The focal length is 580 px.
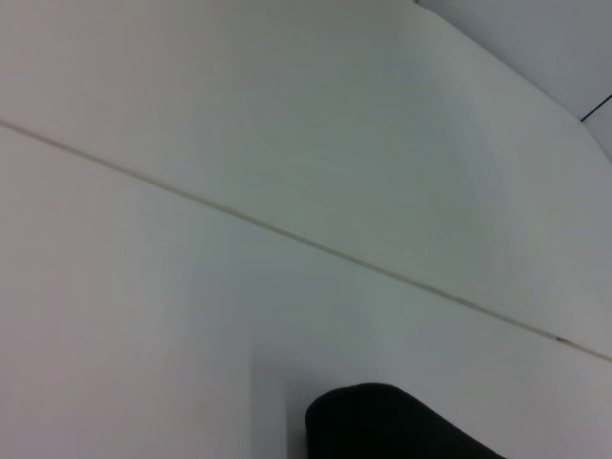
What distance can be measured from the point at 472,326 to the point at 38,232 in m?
0.261

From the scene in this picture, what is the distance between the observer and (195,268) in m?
0.255

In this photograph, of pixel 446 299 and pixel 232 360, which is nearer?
pixel 232 360

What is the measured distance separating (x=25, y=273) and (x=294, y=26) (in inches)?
14.12

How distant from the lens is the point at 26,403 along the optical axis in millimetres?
178

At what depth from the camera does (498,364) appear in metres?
0.359

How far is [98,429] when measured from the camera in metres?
0.186

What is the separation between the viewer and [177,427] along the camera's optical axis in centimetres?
20.3

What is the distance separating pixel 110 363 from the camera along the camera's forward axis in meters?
0.203

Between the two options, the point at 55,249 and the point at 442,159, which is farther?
the point at 442,159

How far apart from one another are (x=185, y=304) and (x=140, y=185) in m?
0.064

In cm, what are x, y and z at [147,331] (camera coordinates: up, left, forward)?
(-3.7, 5.7, 22.0)

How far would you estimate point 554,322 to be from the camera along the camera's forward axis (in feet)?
1.451

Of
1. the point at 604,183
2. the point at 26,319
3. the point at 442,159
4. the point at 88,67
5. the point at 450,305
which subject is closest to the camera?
the point at 26,319

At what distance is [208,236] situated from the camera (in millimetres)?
273

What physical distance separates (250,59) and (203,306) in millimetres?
225

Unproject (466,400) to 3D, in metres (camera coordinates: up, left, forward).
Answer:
(-0.090, -0.089, 0.315)

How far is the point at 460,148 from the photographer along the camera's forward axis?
556 millimetres

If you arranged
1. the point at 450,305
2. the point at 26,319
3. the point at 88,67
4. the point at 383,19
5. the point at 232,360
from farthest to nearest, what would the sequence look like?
the point at 383,19 > the point at 450,305 > the point at 88,67 > the point at 232,360 > the point at 26,319

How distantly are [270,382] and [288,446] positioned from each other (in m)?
0.026

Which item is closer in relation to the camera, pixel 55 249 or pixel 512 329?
pixel 55 249

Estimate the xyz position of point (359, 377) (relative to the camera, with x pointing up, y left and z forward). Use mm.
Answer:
(-68, -28, 275)

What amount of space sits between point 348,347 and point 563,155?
2.001 ft
